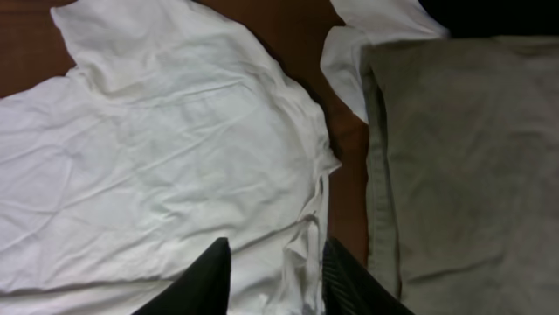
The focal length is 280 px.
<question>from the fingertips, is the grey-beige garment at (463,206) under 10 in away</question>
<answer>Yes</answer>
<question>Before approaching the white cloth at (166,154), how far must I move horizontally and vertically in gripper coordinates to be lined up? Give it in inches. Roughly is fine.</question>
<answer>The gripper should go 5 in to the left and 2 in down.</answer>
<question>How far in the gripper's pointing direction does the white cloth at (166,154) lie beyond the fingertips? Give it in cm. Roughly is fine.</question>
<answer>About 20 cm, forward only.</answer>
